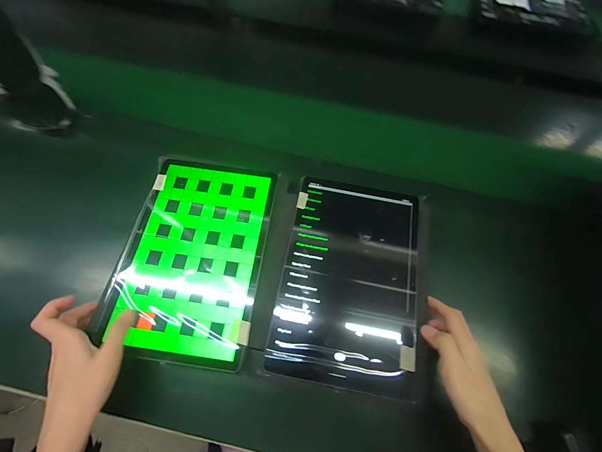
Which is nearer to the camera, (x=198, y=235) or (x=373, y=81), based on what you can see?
(x=198, y=235)

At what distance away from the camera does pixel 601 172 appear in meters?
0.361

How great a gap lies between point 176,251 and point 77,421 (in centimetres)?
18.0

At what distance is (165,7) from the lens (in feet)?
1.955

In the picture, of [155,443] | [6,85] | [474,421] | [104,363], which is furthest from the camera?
[155,443]

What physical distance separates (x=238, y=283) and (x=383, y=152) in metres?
0.418

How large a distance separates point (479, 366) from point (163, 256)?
1.199 feet

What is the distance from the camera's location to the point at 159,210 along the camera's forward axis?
1.182 feet

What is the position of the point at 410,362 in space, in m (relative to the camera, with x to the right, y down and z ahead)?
(0.123, 0.154, 0.305)

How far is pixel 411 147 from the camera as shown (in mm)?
561

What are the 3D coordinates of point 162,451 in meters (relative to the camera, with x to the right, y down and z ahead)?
(-0.441, 0.717, 0.862)

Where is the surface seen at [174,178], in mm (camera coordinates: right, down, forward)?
(-178, -67, 381)

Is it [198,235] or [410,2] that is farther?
[410,2]

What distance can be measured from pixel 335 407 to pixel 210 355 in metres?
0.187

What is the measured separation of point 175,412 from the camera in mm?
319

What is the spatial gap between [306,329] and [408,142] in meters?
0.439

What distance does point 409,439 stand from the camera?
1.052 ft

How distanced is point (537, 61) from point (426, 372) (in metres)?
0.696

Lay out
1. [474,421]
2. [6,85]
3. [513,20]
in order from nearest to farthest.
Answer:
[474,421] → [6,85] → [513,20]

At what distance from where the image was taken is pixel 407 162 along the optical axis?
571mm

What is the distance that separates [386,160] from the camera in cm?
57.9

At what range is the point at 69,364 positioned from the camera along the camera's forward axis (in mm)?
259
